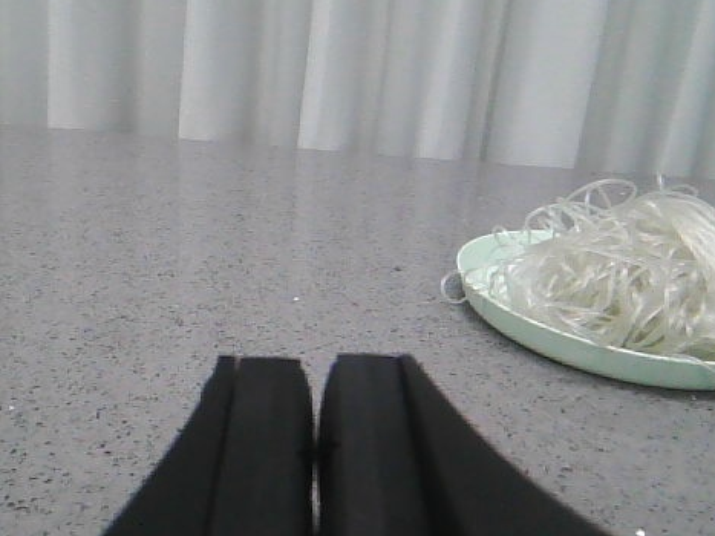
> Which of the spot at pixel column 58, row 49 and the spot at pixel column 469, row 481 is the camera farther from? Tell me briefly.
The spot at pixel column 58, row 49, by depth.
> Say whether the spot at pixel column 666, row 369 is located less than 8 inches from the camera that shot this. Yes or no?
no
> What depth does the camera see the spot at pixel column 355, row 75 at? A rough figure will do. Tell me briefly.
I'd estimate 31 inches.
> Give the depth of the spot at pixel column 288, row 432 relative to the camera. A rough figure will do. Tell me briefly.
It's 4 inches away.
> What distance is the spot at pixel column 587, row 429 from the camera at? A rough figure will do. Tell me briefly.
Maybe 13 inches.
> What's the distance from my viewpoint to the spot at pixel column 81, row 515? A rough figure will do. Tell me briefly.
Maybe 10 inches.
